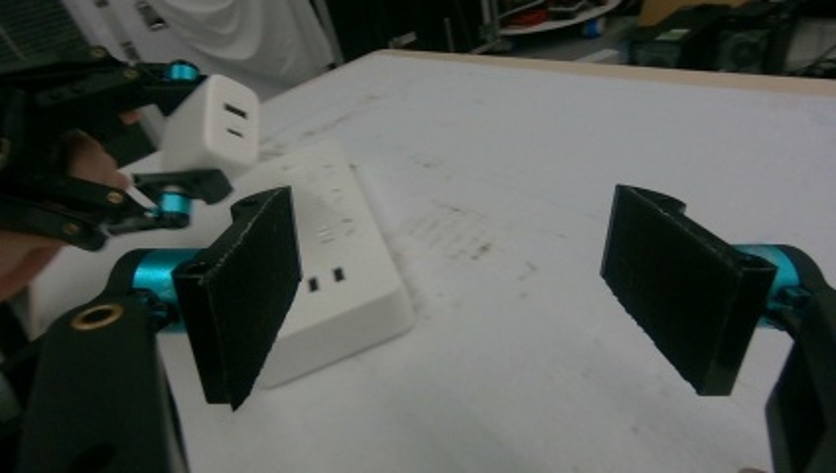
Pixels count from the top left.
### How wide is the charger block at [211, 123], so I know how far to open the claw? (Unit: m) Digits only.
0.049

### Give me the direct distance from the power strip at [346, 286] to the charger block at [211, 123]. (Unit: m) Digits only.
0.101

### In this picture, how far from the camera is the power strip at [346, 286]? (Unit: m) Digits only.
0.215

